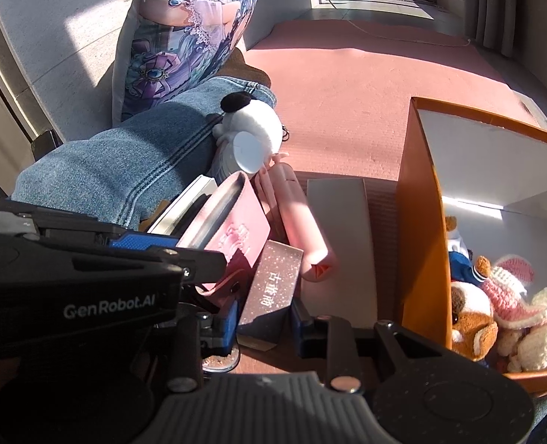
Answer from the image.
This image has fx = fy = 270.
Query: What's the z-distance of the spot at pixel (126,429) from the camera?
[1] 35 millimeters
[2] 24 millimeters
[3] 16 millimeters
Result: [1] 35 millimeters
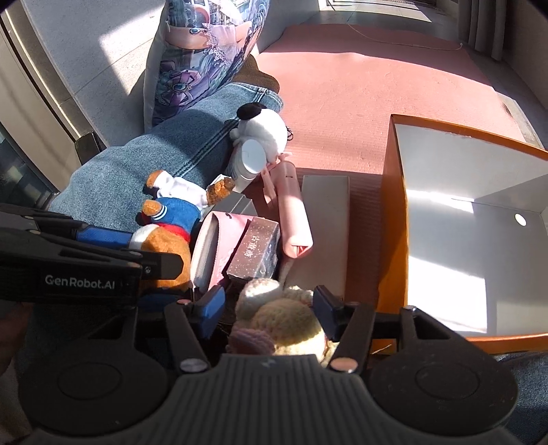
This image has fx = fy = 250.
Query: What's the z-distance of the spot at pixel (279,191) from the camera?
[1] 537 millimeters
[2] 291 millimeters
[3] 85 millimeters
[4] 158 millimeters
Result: [2] 291 millimeters
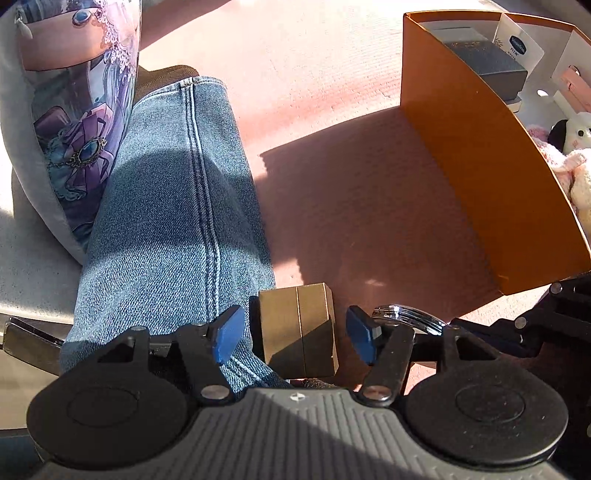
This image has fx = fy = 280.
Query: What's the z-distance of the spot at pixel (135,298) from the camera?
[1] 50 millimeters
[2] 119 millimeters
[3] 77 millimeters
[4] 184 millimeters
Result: [2] 119 millimeters
